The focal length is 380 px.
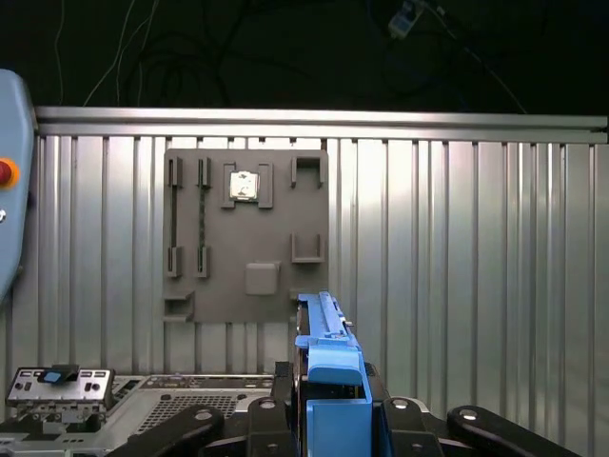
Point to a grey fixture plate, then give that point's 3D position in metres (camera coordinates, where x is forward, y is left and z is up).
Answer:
[245, 238], at (0.471, 0.074, -0.006)

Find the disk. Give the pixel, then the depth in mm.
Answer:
[327, 367], 119 mm

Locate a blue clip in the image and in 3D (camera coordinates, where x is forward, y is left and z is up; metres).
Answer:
[52,377], at (0.333, 0.226, -0.129)

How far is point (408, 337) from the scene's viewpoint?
484mm

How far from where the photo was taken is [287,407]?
10.9 cm

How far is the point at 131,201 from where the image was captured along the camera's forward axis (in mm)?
474

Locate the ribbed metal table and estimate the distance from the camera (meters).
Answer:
[476, 267], 0.488 meters

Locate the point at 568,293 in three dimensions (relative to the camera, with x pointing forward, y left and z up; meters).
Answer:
(0.492, -0.349, -0.080)

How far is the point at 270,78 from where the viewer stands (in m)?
1.296

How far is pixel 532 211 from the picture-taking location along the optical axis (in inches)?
19.35

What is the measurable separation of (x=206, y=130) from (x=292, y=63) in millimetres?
943

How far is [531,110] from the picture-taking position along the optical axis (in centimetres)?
133.2

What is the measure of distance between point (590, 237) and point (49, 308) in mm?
709

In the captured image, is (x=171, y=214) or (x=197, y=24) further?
(x=197, y=24)

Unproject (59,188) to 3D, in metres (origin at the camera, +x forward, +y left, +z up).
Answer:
(0.473, 0.311, 0.058)

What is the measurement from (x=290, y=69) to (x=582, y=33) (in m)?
1.053

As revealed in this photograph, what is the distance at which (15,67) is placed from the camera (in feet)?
4.210

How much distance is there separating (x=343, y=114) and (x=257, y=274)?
0.258 m

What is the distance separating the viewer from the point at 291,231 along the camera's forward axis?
473mm

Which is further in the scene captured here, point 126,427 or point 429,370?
point 429,370

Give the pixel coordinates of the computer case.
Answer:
[181, 406]
